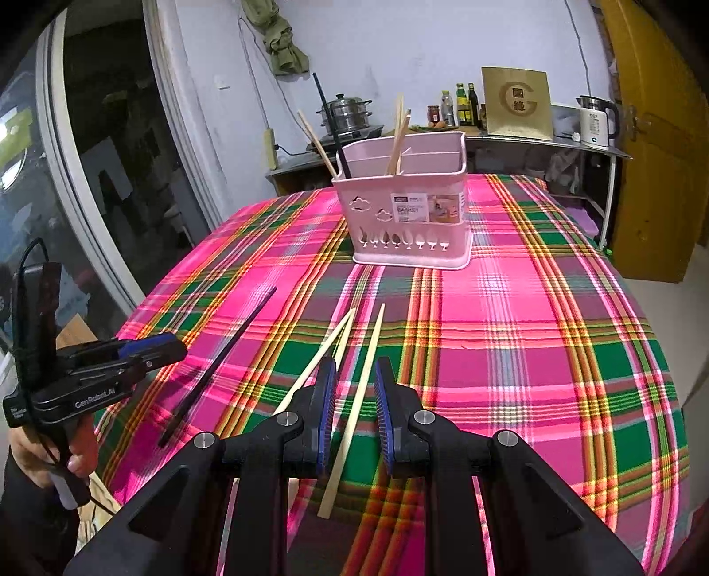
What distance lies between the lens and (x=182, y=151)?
102.0 centimetres

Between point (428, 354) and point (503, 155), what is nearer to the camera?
point (428, 354)

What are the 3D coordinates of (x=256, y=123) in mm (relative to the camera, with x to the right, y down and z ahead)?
(-505, -916, 1164)

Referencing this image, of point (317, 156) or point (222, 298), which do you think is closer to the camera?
point (222, 298)

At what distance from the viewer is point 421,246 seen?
0.962 ft

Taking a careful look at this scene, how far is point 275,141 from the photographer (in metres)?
1.305

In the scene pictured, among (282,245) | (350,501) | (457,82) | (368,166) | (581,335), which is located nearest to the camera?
(350,501)

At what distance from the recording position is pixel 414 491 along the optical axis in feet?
0.433

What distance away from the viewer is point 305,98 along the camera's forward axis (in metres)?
1.379

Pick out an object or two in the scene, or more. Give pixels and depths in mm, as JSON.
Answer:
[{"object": "pale chopstick", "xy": [355, 412], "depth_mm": 186}, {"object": "pink basket", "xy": [408, 213], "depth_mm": 272}]

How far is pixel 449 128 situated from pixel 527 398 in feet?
4.183

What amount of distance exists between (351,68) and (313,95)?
1.000 feet

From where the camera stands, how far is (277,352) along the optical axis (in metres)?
0.253

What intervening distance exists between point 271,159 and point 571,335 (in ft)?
4.901

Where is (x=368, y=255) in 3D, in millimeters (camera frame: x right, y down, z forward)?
(20, -51, 332)

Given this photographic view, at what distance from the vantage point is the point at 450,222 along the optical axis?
258 mm

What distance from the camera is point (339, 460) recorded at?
0.522 feet

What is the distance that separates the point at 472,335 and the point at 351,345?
0.348 feet
